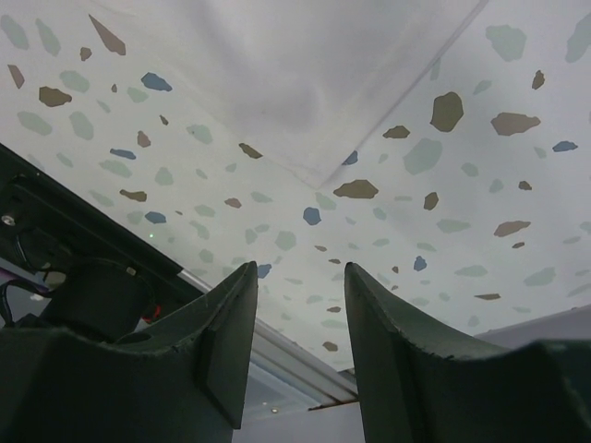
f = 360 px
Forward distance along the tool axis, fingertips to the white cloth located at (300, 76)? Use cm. 9 centimeters.
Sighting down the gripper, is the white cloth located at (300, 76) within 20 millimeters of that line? No.
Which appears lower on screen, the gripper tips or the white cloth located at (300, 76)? The gripper tips.
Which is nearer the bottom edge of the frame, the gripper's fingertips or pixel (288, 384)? Pixel (288, 384).
